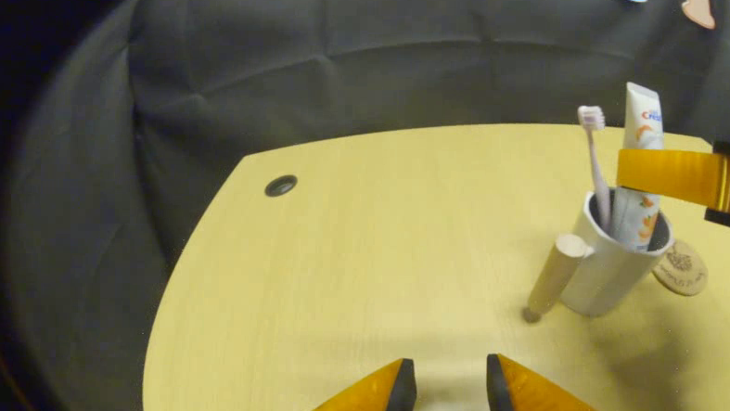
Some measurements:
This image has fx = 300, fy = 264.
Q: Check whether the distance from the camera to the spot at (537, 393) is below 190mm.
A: yes
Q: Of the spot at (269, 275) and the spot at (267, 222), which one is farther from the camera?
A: the spot at (267, 222)
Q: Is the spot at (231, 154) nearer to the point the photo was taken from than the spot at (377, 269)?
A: no
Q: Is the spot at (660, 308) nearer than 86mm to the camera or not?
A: no
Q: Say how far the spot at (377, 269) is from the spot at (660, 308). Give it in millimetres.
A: 319mm
